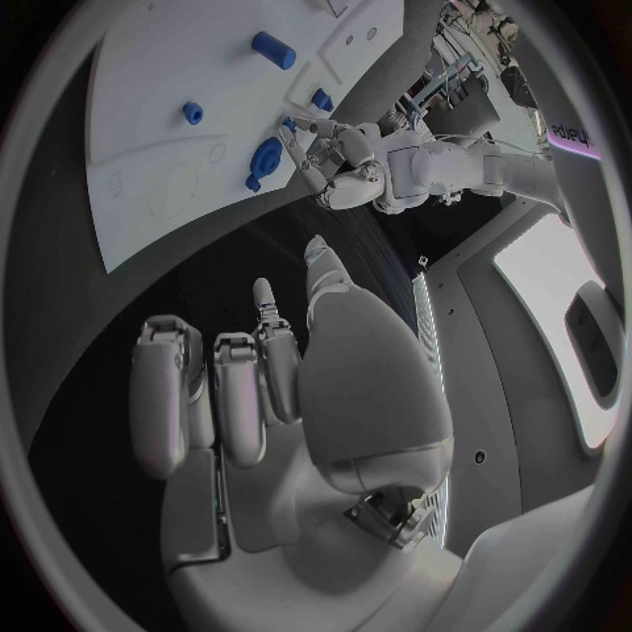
Work out how far the spot at pixel x=398, y=258 is from the spot at pixel x=252, y=203. [inches] No need to be exact. Return JSON.
Answer: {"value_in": 107}
Work out how far the spot at pixel x=250, y=145 is from the spot at pixel x=170, y=163. [inches] No need to be exact. Return JSON.
Answer: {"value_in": 5}
Work out how far the spot at pixel x=229, y=163 is from the spot at pixel x=420, y=212. [inches] No need to be exact. Return JSON.
Answer: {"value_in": 113}
how far away is the spot at pixel x=250, y=145 from the camera in this shot
[inches] No need to be exact. Return JSON.
Answer: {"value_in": 8}
Which one is closer to the lens, the spot at pixel x=170, y=163 or the spot at pixel x=398, y=258, in this image? Return JSON.
Answer: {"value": "spot at pixel x=170, y=163"}
Where along the depth axis is the spot at pixel x=420, y=212, counting from the camera? [inches] No need to be exact. Return JSON.
Answer: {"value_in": 87}
Which one is closer to the lens, the spot at pixel x=229, y=163 or the spot at pixel x=416, y=248, in this image? Return JSON.
Answer: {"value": "spot at pixel x=229, y=163"}
